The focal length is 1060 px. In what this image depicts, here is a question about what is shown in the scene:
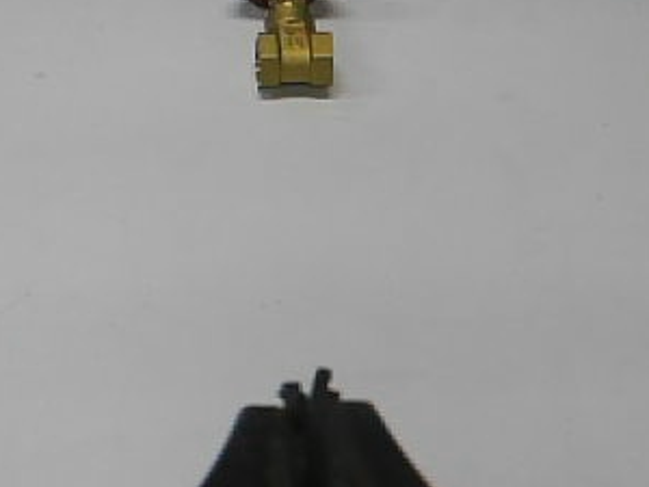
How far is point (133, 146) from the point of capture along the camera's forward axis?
0.455 meters

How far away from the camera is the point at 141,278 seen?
40.9 centimetres

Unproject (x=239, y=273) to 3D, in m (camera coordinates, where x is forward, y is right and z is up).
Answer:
(0.414, -0.033, -0.012)

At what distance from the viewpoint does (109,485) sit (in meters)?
0.352

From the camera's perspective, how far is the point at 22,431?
14.24 inches

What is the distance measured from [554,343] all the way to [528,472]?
5.8 centimetres

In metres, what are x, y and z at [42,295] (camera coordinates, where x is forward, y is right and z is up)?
(0.399, -0.107, -0.020)

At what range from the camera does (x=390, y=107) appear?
0.484 metres

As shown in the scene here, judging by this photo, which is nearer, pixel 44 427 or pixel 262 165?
pixel 44 427

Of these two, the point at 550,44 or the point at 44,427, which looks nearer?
the point at 44,427

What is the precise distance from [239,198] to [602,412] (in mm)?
166

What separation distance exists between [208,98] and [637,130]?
0.639 ft

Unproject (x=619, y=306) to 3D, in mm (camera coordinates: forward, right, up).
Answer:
(417, 115, -24)

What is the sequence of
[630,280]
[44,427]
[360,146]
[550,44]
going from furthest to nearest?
[550,44] → [360,146] → [630,280] → [44,427]

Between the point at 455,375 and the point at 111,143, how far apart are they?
17.9 centimetres

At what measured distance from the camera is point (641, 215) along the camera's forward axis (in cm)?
45.1

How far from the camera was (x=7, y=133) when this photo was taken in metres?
0.454

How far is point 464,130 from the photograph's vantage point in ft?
1.565

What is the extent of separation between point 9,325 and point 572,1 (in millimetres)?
328

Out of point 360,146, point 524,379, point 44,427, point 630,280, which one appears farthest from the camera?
point 360,146

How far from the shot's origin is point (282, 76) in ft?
1.563

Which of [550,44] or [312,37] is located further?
[550,44]

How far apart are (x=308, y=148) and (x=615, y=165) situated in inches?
5.32
